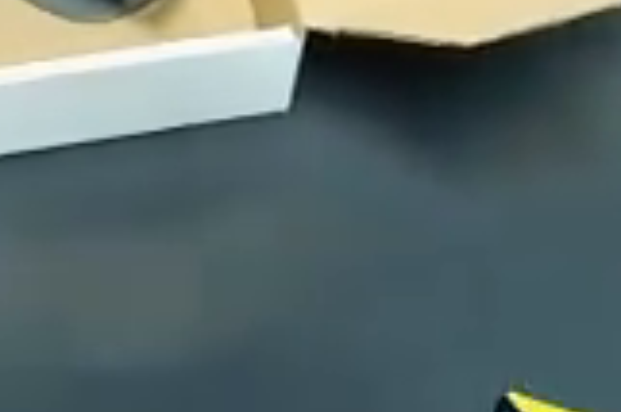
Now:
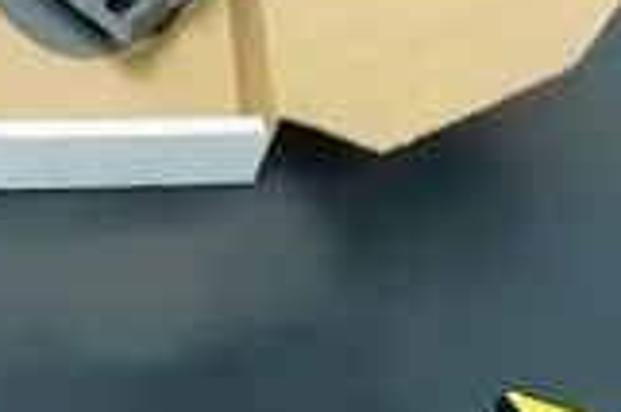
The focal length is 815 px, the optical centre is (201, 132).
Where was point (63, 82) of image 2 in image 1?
[84, 37]
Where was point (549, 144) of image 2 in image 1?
[566, 49]
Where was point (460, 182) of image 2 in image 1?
[489, 90]
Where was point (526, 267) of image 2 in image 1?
[568, 159]
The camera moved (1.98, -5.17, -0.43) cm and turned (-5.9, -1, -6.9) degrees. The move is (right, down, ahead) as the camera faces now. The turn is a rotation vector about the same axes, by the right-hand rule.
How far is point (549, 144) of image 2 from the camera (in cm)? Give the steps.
Same point in image 1: (566, 49)
Lens distortion: too large to triangulate
Depth by eye ≈ 30.3 cm
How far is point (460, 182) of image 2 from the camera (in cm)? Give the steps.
Same point in image 1: (489, 90)
Lens distortion: too large to triangulate
Depth by eye ≈ 29.4 cm
